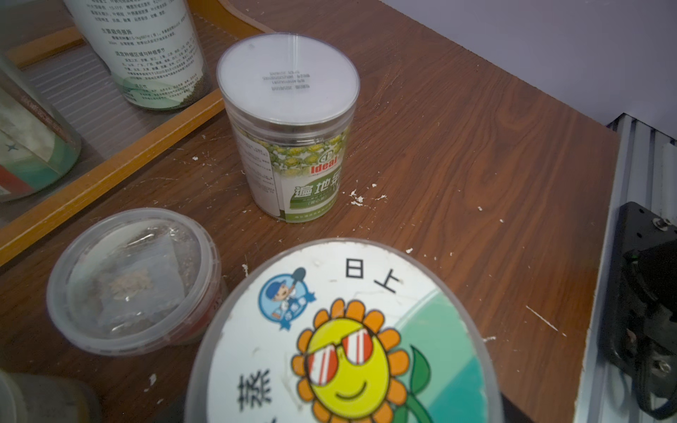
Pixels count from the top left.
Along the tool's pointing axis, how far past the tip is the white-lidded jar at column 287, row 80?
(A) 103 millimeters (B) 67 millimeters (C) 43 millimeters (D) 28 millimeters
A
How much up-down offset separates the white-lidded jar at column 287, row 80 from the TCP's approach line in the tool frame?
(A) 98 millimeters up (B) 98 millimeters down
A
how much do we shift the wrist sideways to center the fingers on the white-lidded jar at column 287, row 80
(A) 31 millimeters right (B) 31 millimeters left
B
